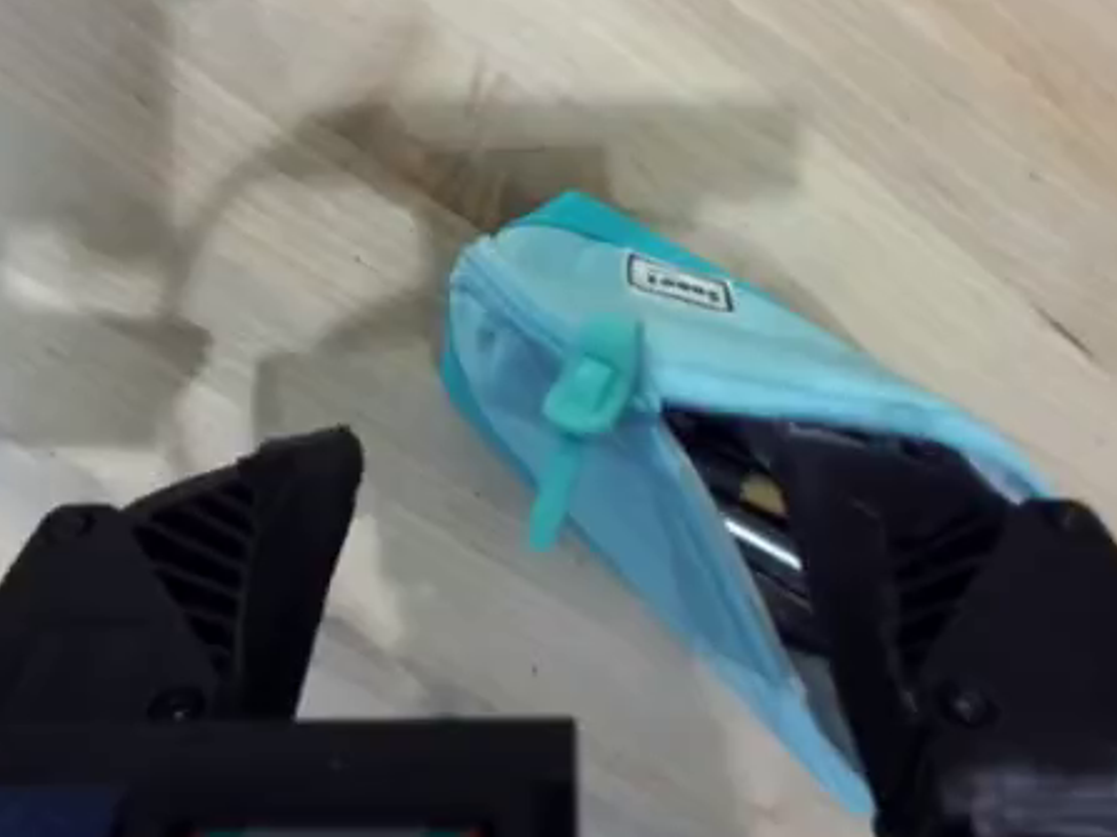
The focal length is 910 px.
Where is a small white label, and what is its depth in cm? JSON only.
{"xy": [658, 278], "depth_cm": 26.5}
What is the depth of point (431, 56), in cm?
28.4
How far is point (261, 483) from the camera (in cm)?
17.5
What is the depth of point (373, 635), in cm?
31.7
